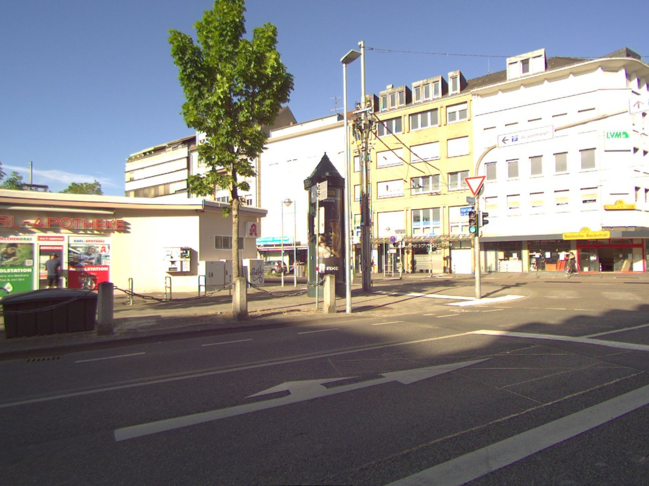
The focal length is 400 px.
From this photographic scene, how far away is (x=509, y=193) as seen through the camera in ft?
118

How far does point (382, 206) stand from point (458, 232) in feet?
27.2

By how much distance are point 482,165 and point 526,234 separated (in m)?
7.55

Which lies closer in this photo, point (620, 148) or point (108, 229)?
point (108, 229)

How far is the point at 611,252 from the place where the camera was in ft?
136

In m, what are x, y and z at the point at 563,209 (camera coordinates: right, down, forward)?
(19.76, -2.64, 33.67)

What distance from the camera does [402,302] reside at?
1359 centimetres

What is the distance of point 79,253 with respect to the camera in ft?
53.5

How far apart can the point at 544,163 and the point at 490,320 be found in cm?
3030

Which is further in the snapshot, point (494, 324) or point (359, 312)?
point (359, 312)

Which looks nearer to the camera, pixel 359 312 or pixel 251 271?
pixel 359 312

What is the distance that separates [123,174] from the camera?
6844 centimetres

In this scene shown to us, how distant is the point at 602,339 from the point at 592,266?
31671 millimetres

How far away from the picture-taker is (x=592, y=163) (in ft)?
107

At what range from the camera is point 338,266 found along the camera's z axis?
1518cm

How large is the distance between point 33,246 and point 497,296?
18017 millimetres

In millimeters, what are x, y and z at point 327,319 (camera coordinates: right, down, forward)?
(81, 1881, 10225)

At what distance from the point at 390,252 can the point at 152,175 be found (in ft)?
140

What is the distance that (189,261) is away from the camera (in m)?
17.8

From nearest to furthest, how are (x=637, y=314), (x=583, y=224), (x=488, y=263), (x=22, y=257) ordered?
1. (x=637, y=314)
2. (x=22, y=257)
3. (x=583, y=224)
4. (x=488, y=263)

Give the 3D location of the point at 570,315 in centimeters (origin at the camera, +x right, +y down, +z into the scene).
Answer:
(598, 170, 990)

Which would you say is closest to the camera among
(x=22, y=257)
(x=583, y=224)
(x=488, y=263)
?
(x=22, y=257)

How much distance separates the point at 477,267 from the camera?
107 ft
